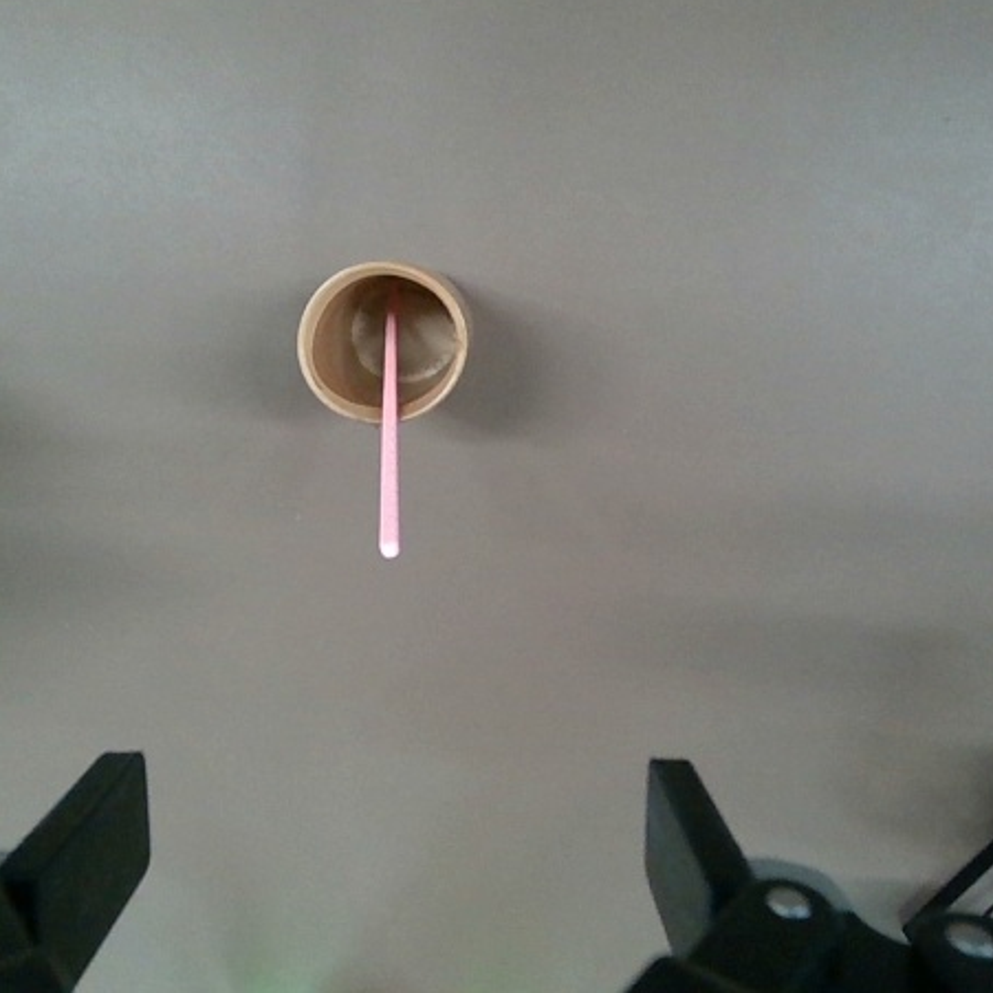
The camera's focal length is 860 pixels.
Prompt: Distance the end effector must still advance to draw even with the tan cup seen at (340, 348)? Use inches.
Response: 13.4in or so.

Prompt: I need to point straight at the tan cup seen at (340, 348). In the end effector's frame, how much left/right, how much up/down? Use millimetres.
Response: Move the gripper 56mm left and 90mm up.

